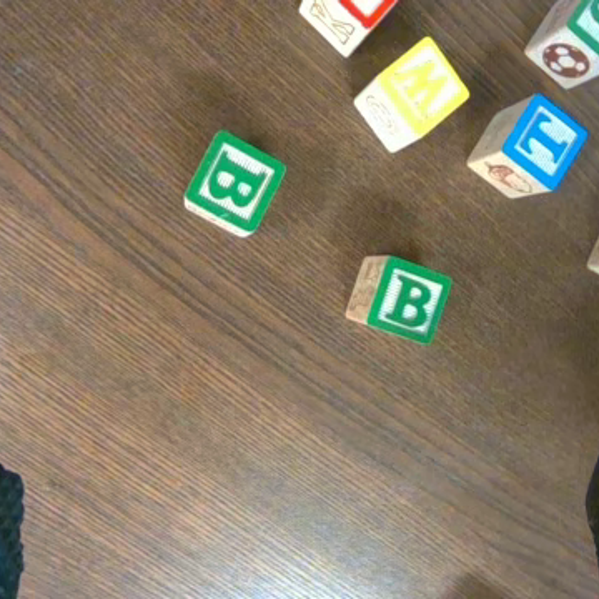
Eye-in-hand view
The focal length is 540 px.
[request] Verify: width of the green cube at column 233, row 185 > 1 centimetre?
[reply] Yes
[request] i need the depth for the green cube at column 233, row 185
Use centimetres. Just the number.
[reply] 20.6
